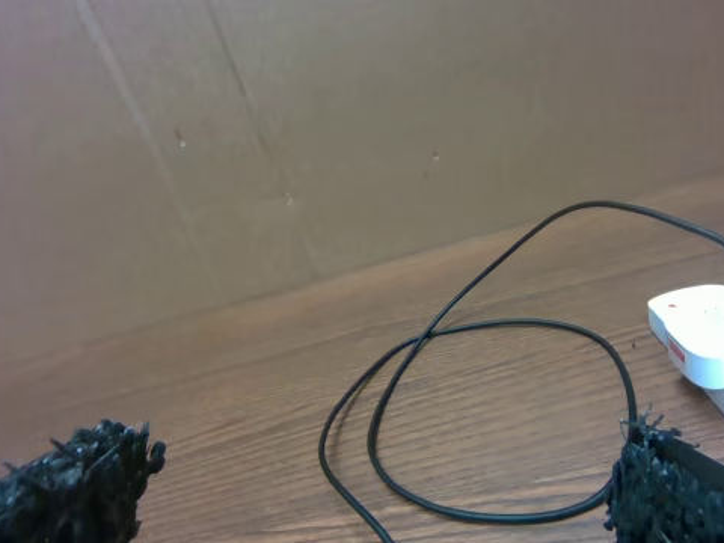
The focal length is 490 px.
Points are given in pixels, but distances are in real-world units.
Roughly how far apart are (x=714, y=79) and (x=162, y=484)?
68.3 centimetres

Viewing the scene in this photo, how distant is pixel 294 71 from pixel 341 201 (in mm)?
161

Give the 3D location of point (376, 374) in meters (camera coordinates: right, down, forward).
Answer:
(0.013, 0.092, 0.436)

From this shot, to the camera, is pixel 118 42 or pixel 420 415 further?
pixel 118 42

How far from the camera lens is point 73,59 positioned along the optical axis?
0.582 metres

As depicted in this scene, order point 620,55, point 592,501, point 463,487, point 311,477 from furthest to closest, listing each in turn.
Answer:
point 620,55
point 311,477
point 463,487
point 592,501

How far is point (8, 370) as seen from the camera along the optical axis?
0.771 m

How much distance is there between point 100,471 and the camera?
0.081m

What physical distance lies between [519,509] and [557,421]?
0.229 feet

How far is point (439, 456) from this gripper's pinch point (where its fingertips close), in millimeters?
256

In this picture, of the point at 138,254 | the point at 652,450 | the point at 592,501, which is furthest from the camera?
the point at 138,254

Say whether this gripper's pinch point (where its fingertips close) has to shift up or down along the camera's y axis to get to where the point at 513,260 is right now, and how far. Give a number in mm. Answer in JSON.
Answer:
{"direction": "up", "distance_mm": 47}

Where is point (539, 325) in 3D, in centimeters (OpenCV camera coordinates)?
(15.5, 4.7, 42.0)

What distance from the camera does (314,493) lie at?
340 millimetres

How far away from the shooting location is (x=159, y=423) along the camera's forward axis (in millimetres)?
488

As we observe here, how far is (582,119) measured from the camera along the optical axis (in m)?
0.551

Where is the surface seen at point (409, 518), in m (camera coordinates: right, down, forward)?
(0.029, 0.150, 0.296)

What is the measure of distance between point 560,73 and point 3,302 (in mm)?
823

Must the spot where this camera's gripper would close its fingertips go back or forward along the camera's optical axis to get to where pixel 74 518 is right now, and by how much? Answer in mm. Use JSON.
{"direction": "back", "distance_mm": 18}

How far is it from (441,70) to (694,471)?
540 millimetres

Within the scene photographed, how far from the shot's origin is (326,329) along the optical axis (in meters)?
0.540

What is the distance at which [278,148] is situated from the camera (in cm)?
60.3

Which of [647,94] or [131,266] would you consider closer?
[647,94]

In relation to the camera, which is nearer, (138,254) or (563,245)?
(563,245)

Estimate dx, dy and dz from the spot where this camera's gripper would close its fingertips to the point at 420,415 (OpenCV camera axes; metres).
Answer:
(0.040, 0.075, 0.277)

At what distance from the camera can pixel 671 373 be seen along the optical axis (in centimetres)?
32.2

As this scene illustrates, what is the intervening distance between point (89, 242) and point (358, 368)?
0.454 meters
